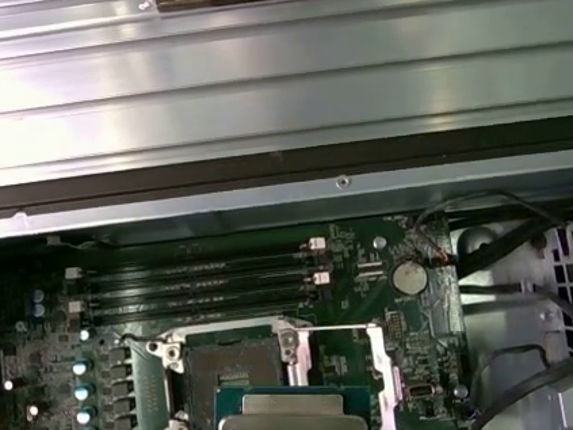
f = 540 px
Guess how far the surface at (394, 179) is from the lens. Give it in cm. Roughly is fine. 19 cm
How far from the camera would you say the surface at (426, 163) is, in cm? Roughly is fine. 19 cm
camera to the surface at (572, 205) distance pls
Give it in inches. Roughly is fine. 13 in
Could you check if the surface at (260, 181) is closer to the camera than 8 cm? no
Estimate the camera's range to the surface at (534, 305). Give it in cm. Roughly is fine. 35 cm
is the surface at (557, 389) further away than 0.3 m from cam no
